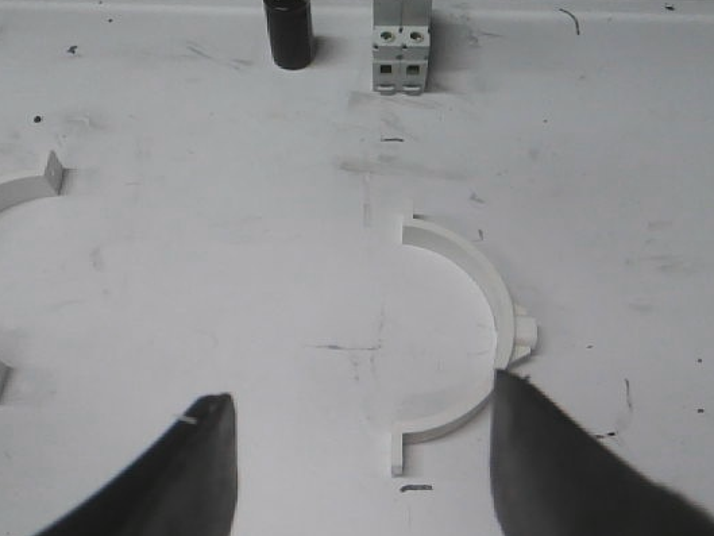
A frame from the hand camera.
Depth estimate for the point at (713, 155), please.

Roughly 41.4 cm

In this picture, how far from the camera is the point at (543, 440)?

Roughly 9.2 cm

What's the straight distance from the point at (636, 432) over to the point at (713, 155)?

Roughly 19.0 cm

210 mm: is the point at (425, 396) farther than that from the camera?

Yes

